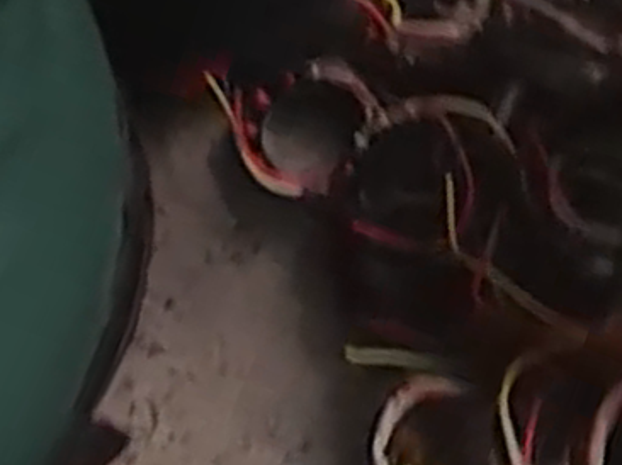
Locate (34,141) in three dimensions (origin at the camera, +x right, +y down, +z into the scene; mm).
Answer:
(-94, -31, 413)

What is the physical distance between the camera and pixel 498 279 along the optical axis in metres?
0.802

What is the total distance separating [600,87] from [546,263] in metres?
0.125

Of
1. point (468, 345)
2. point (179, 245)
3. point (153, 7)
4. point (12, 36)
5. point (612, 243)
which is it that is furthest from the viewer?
point (179, 245)

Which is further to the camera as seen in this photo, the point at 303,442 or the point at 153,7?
the point at 303,442

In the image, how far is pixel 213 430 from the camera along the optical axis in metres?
0.892

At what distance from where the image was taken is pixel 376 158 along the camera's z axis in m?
0.857

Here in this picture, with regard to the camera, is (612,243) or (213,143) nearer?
(612,243)

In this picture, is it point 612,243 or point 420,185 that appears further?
point 420,185

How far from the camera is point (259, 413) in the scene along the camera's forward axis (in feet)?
2.934

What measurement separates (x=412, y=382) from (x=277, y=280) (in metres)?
0.152

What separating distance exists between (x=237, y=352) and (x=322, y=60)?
22.8cm

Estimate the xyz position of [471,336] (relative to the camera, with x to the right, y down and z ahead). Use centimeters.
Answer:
(11.2, 7.3, 83.7)

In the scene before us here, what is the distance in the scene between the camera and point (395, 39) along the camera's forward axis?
87.6 cm

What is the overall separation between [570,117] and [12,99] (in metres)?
0.475

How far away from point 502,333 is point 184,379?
9.47 inches

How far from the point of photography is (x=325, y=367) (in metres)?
0.898

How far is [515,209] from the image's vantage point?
81.0cm

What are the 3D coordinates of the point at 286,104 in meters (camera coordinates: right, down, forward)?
(-0.020, -0.102, 0.951)

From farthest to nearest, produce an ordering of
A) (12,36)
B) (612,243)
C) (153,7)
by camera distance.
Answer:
(612,243) → (153,7) → (12,36)

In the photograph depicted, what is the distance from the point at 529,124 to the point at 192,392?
12.58 inches

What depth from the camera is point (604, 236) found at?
2.449 feet

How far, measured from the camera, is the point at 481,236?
0.810 meters
